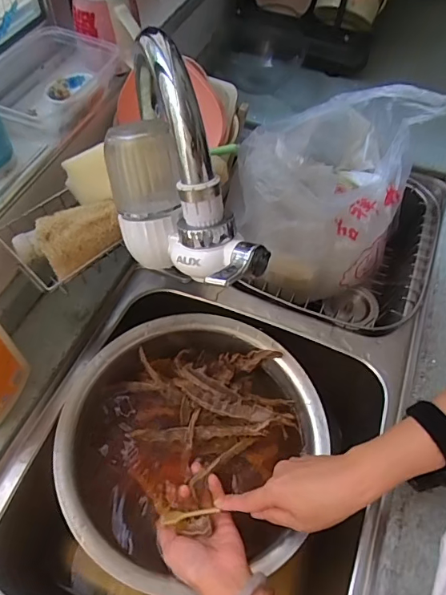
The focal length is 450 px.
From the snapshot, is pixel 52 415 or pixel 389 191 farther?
pixel 389 191

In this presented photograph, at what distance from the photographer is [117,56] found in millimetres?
560

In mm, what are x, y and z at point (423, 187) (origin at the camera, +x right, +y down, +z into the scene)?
(326, -179, 740)

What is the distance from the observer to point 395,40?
3.147ft

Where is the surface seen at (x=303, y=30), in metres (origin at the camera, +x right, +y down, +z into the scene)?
(0.151, -0.501, 0.847)

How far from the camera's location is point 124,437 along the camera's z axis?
0.54 metres

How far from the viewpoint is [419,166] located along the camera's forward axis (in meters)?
0.74

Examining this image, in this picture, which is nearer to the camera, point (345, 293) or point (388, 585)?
point (388, 585)

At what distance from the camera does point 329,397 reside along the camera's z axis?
61.4 cm

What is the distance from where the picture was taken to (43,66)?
59.3 centimetres

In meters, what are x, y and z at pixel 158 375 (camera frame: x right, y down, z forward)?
(-0.083, 0.099, 0.568)

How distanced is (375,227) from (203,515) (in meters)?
0.43

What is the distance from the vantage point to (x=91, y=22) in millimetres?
569

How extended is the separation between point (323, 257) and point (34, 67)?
1.495ft

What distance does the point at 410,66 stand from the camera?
1087 millimetres

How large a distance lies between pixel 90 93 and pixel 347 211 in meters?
0.37

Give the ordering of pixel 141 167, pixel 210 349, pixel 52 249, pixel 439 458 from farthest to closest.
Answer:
pixel 210 349, pixel 52 249, pixel 439 458, pixel 141 167

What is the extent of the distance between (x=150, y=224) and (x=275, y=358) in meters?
0.27

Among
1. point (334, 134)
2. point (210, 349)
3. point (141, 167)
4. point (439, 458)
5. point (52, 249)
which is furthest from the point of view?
point (334, 134)

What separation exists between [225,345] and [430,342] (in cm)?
25.3

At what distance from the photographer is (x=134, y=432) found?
543 mm

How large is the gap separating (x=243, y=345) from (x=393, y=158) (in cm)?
35.1

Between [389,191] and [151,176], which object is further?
[389,191]
